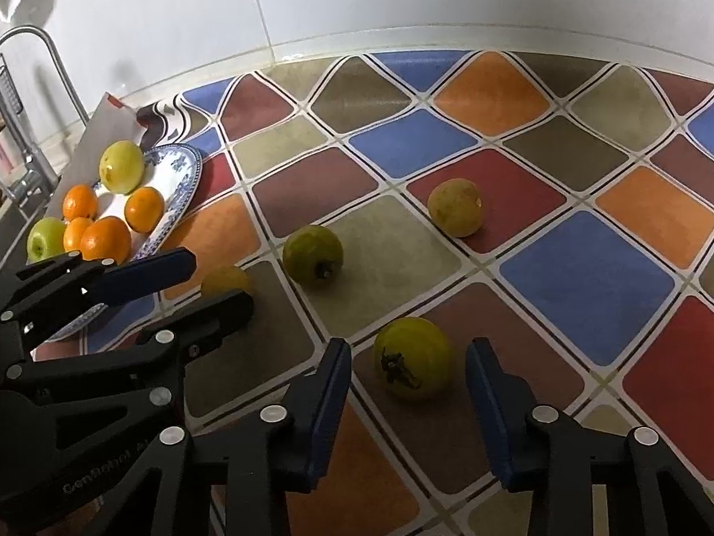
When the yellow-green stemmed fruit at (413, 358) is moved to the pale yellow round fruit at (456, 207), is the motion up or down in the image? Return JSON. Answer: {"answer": "up"}
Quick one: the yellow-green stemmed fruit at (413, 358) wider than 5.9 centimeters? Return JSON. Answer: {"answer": false}
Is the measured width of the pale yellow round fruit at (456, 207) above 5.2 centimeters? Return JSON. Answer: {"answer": false}
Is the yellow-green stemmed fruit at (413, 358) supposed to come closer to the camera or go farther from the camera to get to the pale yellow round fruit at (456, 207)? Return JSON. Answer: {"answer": "farther"}
